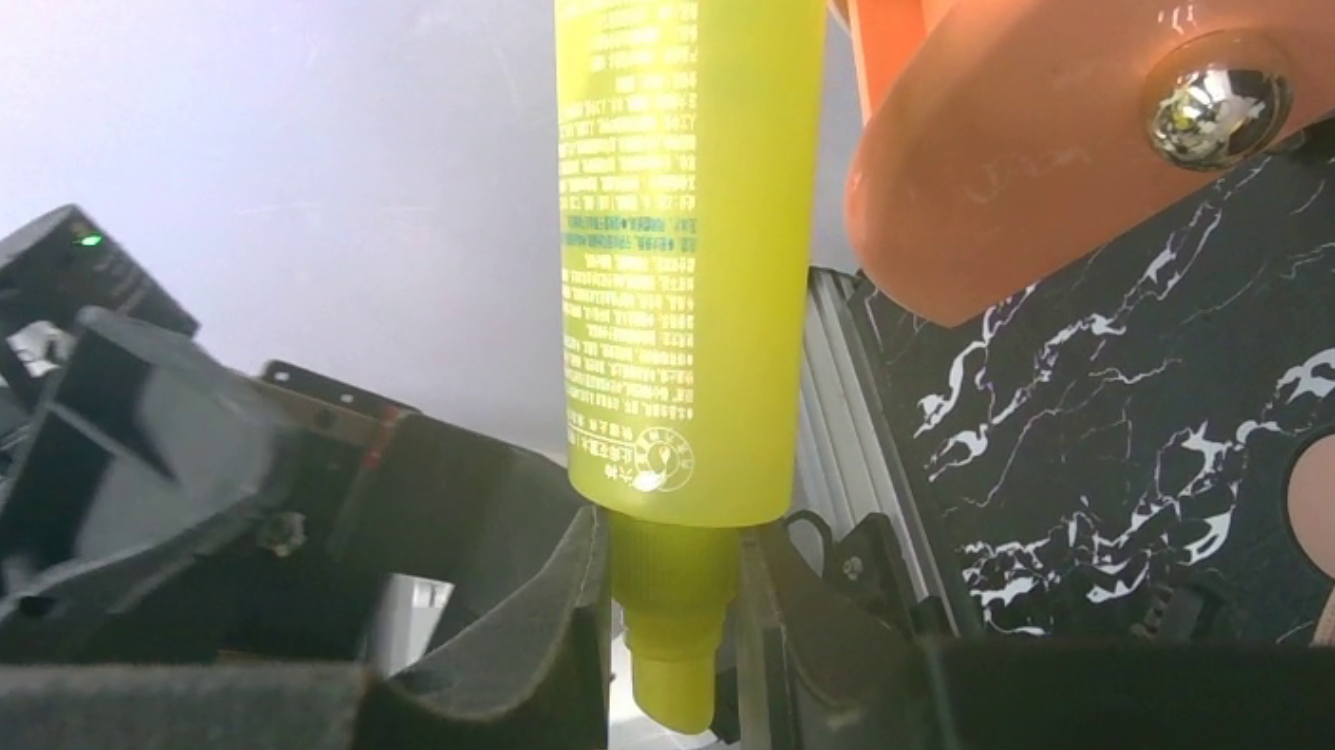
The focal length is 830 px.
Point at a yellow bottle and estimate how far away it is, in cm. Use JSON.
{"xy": [690, 29], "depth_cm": 10.6}
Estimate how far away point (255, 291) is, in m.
0.610
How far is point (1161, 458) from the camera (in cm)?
36.1
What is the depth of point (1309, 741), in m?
0.031
